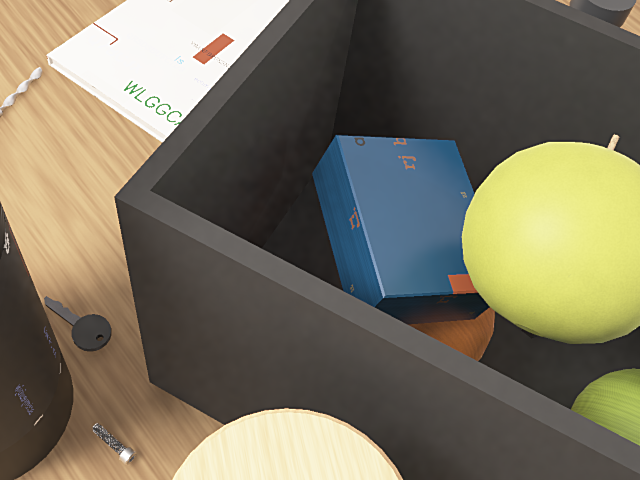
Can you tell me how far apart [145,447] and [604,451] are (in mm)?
239

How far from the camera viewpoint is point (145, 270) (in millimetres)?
303

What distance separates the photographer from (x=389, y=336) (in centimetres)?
25.1

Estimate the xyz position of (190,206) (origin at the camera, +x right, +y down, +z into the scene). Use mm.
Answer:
(-54, -14, 316)

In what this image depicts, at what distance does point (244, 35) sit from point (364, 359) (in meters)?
0.346

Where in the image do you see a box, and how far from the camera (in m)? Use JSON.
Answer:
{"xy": [399, 225], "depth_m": 0.331}

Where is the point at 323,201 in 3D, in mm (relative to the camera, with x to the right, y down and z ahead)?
(2, -18, 358)

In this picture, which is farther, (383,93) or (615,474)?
(383,93)

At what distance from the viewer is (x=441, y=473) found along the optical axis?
0.310m

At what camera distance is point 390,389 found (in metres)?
0.275

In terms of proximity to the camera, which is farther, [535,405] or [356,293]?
[356,293]

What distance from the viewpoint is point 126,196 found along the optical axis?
0.883ft

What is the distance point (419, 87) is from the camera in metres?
0.424

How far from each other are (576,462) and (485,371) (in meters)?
0.042

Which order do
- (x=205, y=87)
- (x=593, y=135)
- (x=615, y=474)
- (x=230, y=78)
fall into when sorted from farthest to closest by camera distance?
(x=205, y=87) > (x=593, y=135) > (x=230, y=78) > (x=615, y=474)

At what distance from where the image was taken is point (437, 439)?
28.7 cm

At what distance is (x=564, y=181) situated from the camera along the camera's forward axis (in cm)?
27.1

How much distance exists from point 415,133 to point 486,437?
228 millimetres
